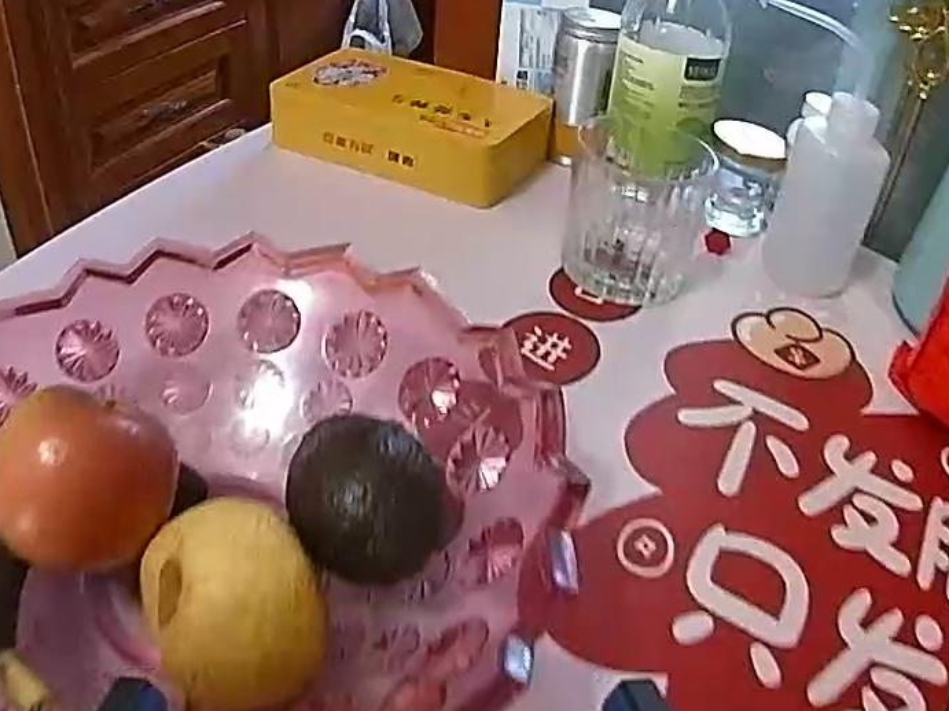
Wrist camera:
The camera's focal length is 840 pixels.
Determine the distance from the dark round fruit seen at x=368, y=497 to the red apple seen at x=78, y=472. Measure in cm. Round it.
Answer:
Around 10 cm.
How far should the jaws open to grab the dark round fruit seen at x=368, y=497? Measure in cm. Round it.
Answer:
Somewhere near 6 cm.
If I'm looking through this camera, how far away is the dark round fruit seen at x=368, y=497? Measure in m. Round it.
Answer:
Roughly 0.28 m from the viewpoint.
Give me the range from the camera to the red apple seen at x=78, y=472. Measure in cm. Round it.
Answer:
I'd estimate 26 cm.
